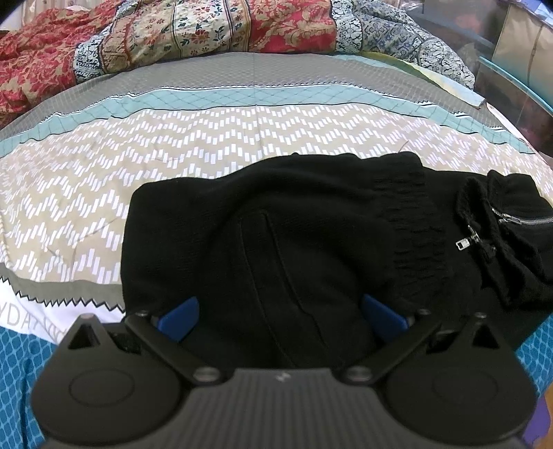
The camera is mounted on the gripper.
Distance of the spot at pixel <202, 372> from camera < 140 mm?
Yes.

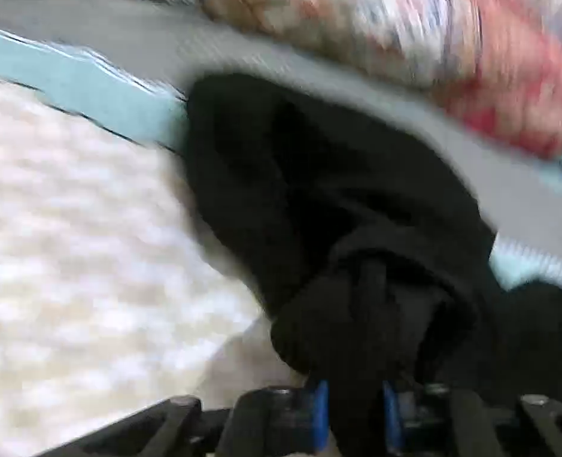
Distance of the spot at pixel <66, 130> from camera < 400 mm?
Yes.

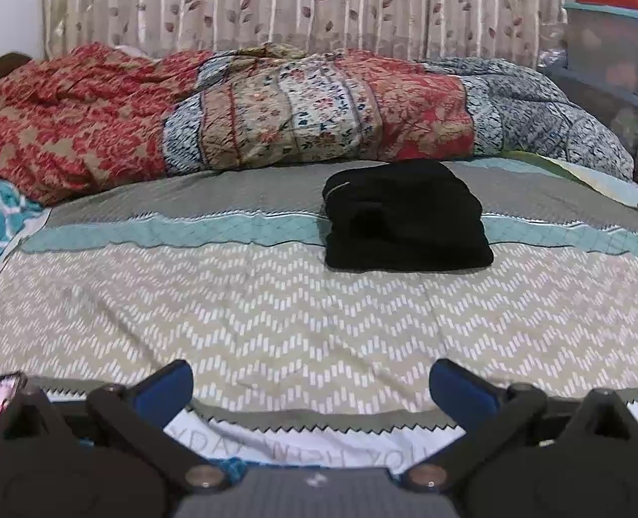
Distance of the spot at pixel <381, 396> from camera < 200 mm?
No.

